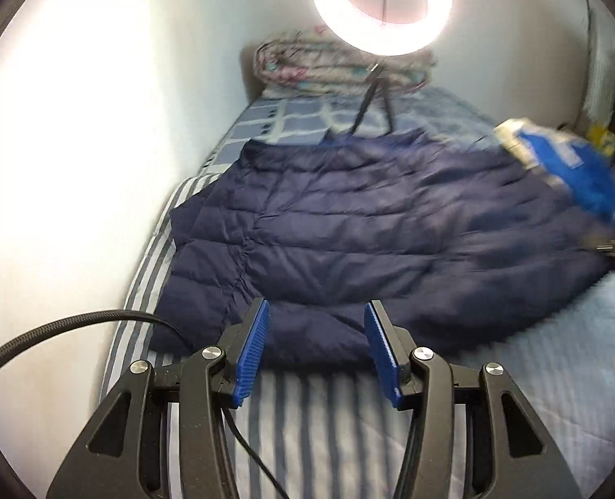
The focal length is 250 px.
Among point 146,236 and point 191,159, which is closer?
point 146,236

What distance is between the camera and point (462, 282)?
0.215 m

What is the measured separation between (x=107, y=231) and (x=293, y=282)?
26.7 centimetres

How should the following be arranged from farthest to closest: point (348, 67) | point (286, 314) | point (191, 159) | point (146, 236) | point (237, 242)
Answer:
point (348, 67), point (191, 159), point (146, 236), point (237, 242), point (286, 314)

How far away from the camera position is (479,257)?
0.228 meters

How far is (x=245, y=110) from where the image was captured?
835 mm

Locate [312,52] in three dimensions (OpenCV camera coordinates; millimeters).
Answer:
(17, -781, 771)

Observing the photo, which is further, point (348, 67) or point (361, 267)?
point (348, 67)

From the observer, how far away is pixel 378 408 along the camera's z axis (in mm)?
161

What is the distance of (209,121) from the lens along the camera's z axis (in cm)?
58.2

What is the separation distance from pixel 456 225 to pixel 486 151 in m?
0.238

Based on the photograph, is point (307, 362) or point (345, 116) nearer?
point (307, 362)

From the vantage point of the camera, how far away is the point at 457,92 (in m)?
1.118

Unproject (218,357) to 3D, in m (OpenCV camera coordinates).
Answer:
(-0.029, 0.035, 0.073)

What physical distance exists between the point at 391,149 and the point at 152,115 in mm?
435

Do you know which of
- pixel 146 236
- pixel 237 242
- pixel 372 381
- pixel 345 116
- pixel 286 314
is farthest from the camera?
pixel 345 116

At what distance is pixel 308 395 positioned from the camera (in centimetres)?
17.4

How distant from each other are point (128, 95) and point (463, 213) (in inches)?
20.49

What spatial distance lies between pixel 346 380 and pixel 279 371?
0.055 metres

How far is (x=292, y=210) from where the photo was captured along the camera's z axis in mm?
320

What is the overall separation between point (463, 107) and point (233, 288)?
3.733 ft

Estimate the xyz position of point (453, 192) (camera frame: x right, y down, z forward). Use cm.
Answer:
(20.6, -8.0, 30.5)

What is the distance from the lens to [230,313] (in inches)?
8.53
